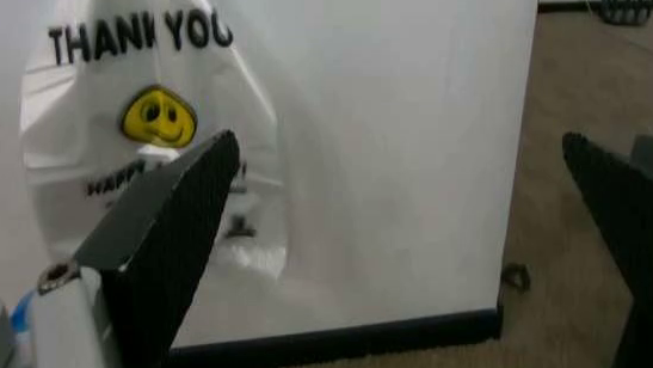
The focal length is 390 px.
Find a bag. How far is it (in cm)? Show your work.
Location: (137, 73)
Endpoints: (23, 86), (253, 76)
Span in the image = sqrt((253 - 23)^2 + (86 - 76)^2) = 230 px
Real span ≈ 26.6 cm
Depth = focal length * real span / span in the image = 390 * 26.6 / 230 = 45.1 cm
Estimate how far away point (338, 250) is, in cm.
60.7
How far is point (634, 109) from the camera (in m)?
1.553
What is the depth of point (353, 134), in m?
0.550
